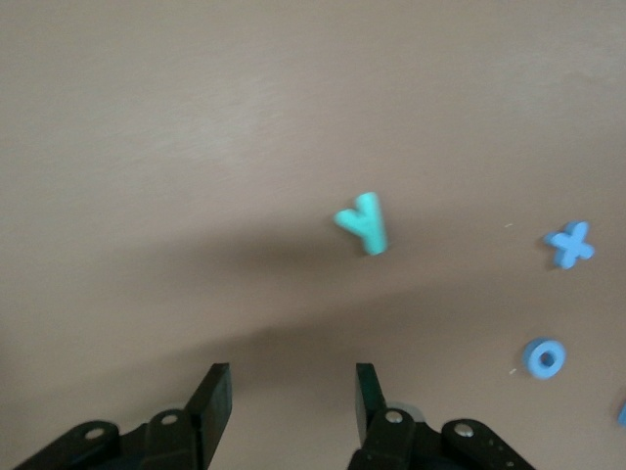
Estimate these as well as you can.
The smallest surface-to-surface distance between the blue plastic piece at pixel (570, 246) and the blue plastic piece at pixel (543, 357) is 0.047 m.
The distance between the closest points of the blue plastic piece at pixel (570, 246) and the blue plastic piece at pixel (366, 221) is 0.105 m.
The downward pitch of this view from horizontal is 79 deg.
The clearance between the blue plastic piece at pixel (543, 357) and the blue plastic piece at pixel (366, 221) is 0.121 m.
